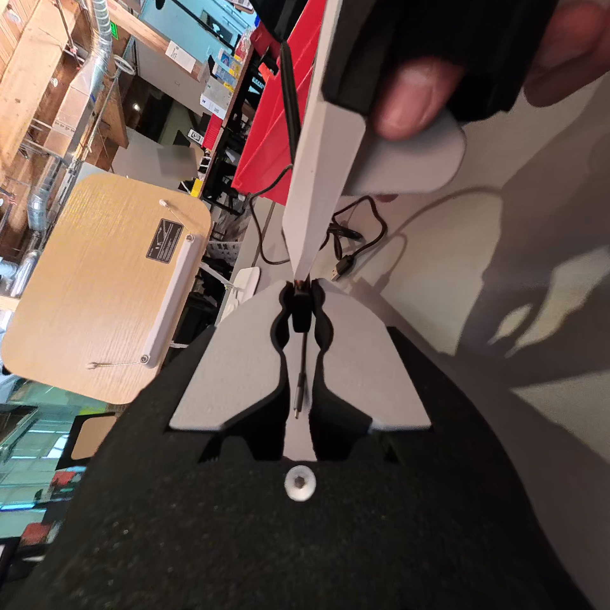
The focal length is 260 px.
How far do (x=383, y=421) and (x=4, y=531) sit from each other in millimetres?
7726

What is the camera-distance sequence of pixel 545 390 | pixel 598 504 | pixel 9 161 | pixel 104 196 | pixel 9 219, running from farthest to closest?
1. pixel 9 219
2. pixel 9 161
3. pixel 104 196
4. pixel 545 390
5. pixel 598 504

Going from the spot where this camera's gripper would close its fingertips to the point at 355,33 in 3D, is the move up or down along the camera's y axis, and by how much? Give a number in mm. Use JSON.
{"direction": "up", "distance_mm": 53}

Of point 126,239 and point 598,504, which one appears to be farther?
point 126,239

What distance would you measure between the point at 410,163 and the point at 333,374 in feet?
0.250

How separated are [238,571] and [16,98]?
6.166m

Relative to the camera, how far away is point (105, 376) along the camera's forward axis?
0.379 m

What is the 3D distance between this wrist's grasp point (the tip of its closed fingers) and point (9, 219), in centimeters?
646.1

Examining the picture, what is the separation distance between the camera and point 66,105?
402.1 centimetres

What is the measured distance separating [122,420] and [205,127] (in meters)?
6.016

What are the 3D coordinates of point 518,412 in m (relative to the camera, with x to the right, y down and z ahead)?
(0.096, 0.049, 0.116)

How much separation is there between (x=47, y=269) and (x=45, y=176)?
17.835ft

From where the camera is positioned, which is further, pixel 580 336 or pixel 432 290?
pixel 432 290

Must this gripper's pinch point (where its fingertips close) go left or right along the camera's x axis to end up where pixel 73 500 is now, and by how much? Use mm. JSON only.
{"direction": "left", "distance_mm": 45}

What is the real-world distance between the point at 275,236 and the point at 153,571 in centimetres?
46.6

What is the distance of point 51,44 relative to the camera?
3.744m

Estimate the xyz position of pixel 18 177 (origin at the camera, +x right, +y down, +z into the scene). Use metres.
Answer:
(-4.651, -2.069, 4.152)

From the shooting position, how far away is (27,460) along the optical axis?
465.7cm

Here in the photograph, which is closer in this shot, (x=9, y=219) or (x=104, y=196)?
(x=104, y=196)

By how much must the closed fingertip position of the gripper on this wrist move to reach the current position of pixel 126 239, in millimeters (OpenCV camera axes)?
(-284, -96, 268)

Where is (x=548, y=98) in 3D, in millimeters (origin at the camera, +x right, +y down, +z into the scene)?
(98, -83, 103)

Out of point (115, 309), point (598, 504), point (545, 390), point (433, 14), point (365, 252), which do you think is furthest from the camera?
point (115, 309)

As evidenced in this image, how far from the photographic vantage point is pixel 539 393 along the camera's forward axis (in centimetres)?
11.1

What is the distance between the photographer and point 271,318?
0.323 feet

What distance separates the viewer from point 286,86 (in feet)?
0.377

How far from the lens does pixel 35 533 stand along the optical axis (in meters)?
4.478

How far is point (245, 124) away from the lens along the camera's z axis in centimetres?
474.8
